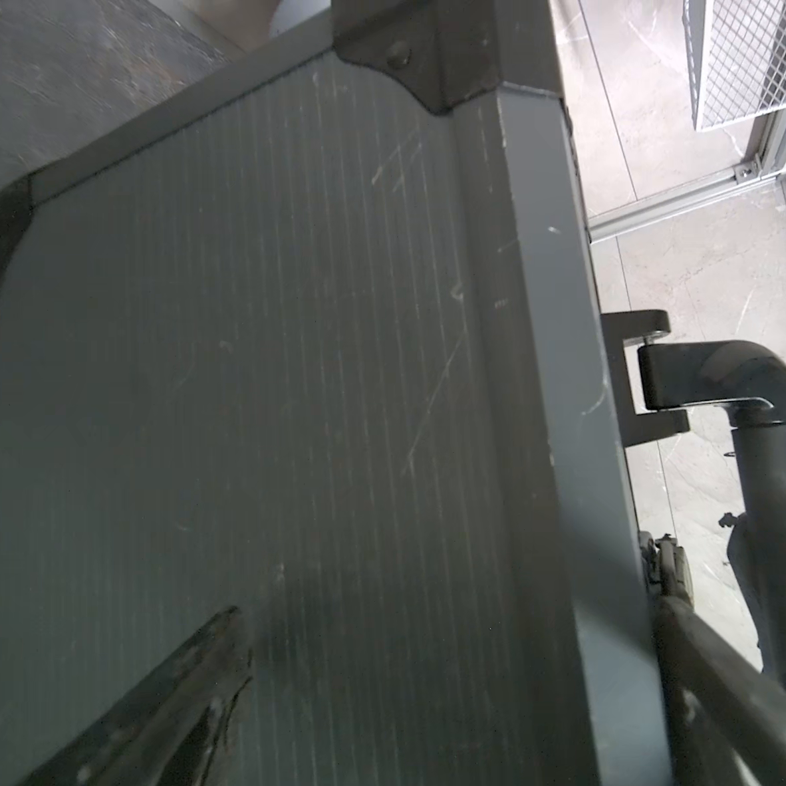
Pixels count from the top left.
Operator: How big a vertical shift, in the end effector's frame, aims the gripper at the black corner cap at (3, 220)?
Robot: up by 2.6 inches
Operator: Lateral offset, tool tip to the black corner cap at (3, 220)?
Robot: left by 6.1 inches
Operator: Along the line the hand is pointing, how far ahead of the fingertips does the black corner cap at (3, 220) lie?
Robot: 3.9 inches
